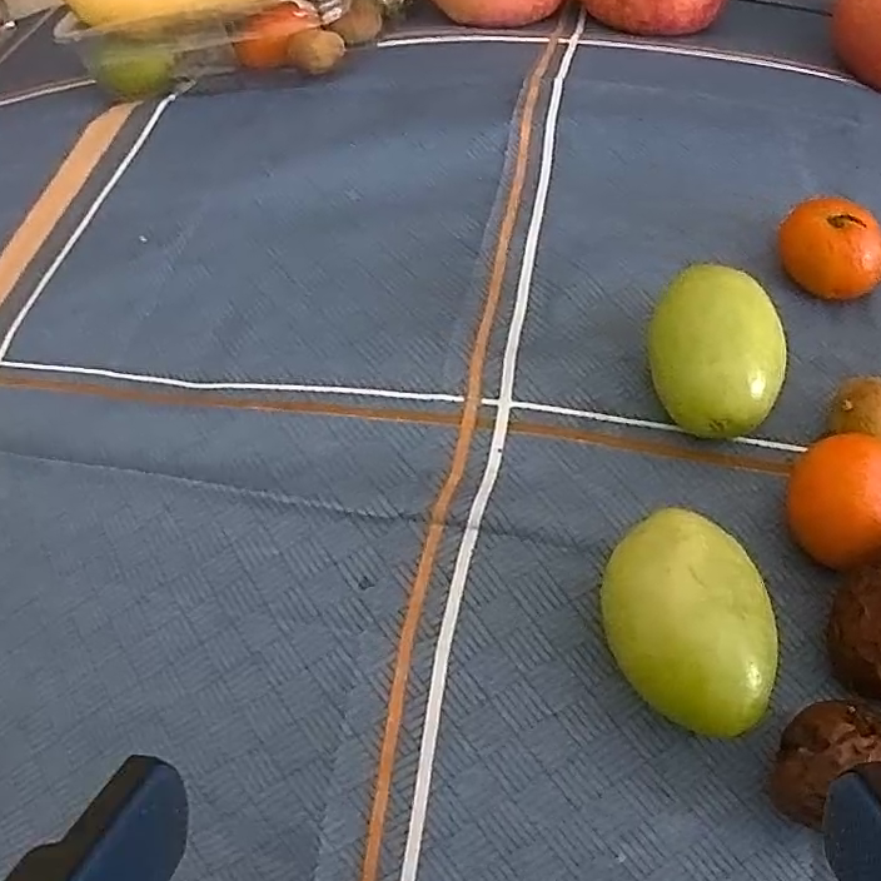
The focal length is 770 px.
Query: Reading the photo left to right like a line of English text, do you come to the green fruit seen at (690,625) before or after the photo's centre?
Result: after
Query: Sharing only one half of the picture, right or left, which half would mostly leave out the green fruit seen at (690,625)?
Result: left
